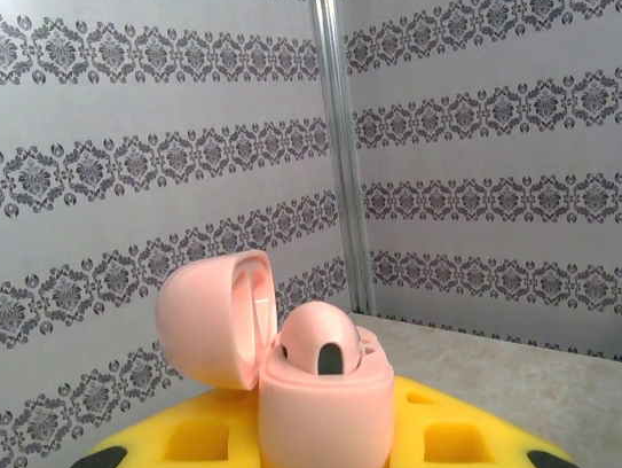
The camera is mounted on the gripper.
Compute the depth of the open pink case at (327, 416) in camera coordinates. It's 5.8 cm away.
I need to know: is the surface at (110, 231) nearer the camera than the surface at (296, 131) is? Yep.
Which one is closer up, the surface at (467, 408) or the surface at (123, 349)? The surface at (467, 408) is closer to the camera.
What's the camera's distance to the surface at (37, 420)? The surface at (37, 420) sits about 50.0 cm away.
Can you measure the open pink case at (327, 416) to the surface at (467, 408)? They're about 2.6 cm apart.
How far is the surface at (183, 217) to the surface at (110, 231)? About 10.3 cm apart.
